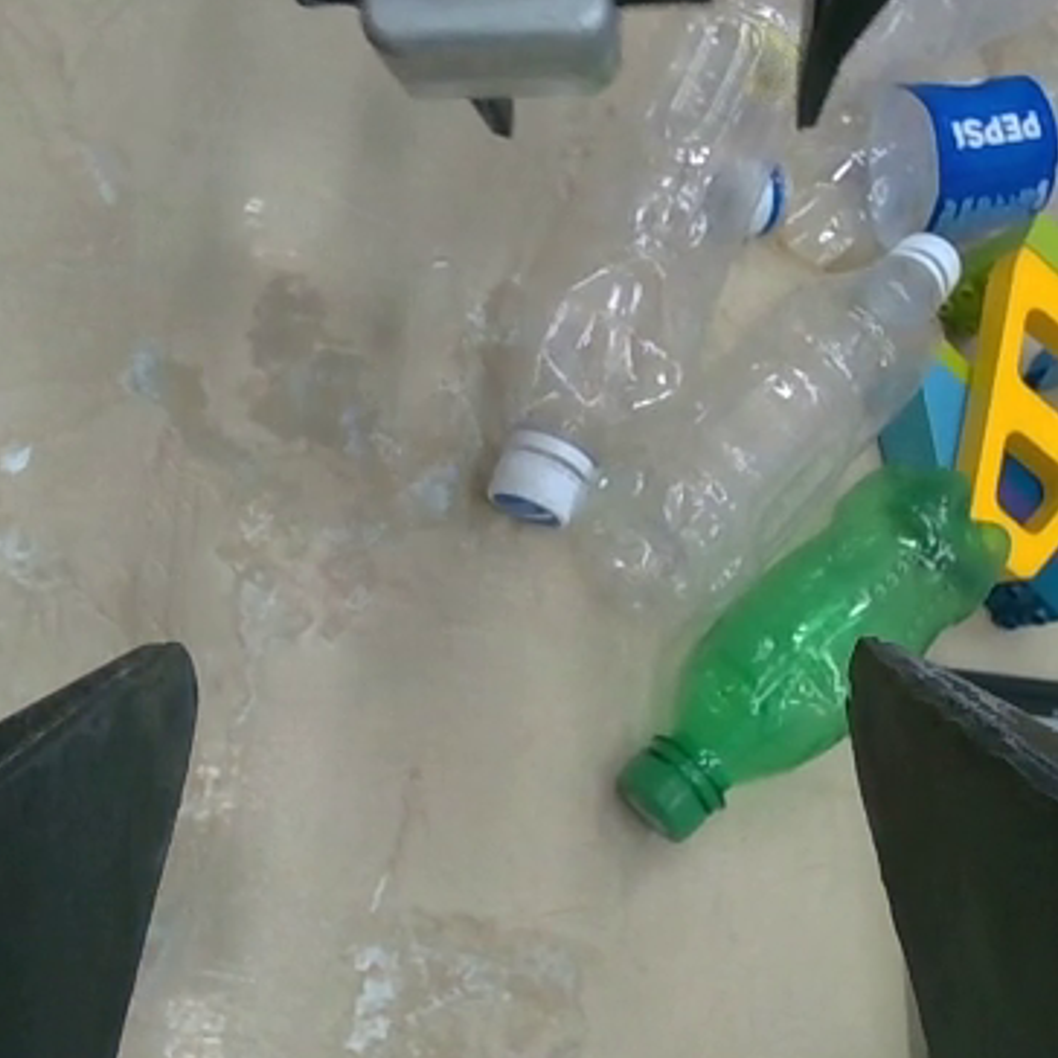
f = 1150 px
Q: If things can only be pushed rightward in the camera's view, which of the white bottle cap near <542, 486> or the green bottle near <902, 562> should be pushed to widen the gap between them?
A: the green bottle
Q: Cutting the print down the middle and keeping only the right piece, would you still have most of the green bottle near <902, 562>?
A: yes
